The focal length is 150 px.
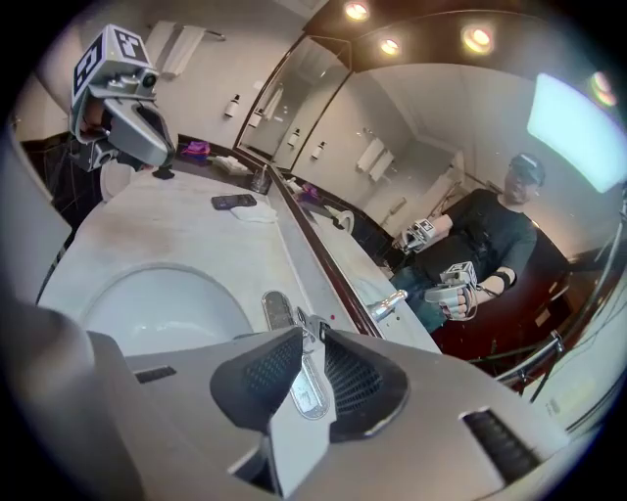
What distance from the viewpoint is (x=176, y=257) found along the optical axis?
25.9 centimetres

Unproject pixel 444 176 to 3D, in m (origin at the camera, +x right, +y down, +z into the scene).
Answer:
(1.414, -0.842, 1.195)

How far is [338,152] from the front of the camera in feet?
4.167

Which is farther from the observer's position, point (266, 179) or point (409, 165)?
point (409, 165)

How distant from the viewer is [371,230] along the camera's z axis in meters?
1.846

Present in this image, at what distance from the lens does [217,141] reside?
0.821 m

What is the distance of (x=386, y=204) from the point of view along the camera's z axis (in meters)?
1.670

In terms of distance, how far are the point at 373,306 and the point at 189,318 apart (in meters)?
0.400

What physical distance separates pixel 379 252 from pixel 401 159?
48.60 inches

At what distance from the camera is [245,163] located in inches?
34.48

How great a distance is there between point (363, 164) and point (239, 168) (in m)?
1.229

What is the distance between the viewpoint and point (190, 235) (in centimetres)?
32.2

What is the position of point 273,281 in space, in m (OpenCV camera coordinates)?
(-0.106, 0.072, 0.370)

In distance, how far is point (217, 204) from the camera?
0.460 m

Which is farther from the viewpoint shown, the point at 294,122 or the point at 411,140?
the point at 411,140

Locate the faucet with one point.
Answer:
(306, 395)

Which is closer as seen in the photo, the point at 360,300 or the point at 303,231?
the point at 360,300

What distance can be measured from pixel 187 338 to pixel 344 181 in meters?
1.730
